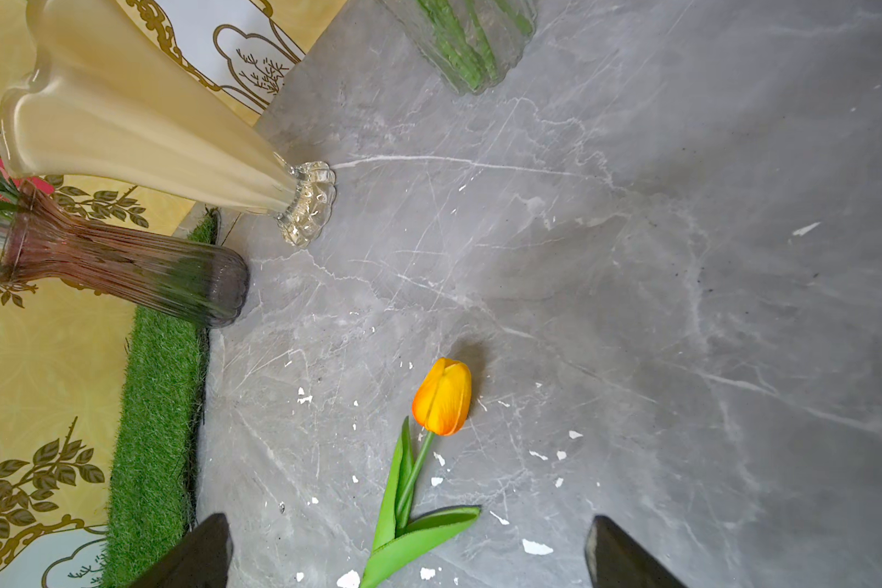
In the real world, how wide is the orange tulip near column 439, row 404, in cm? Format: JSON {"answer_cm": 3.2}
